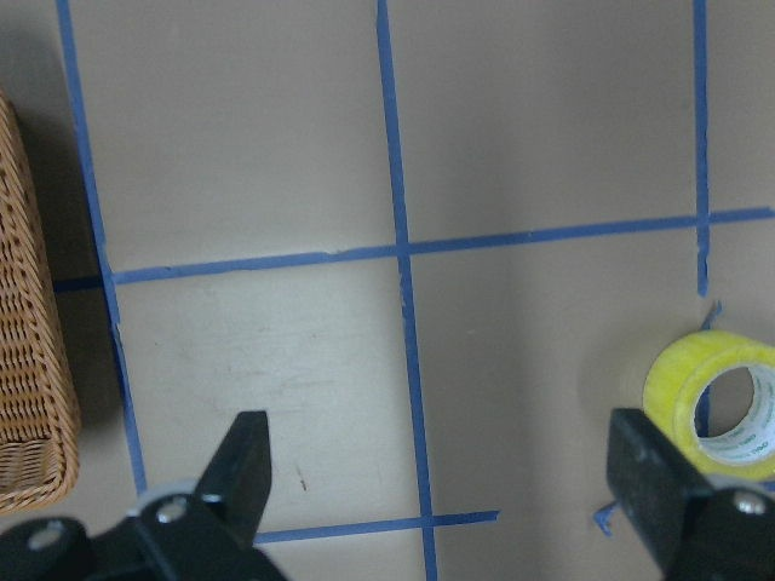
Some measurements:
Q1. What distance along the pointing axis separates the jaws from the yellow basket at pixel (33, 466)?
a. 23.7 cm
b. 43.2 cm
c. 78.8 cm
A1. a.

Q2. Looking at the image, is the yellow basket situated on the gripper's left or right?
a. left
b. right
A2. a.

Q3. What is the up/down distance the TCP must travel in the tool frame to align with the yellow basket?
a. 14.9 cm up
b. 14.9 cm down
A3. b.

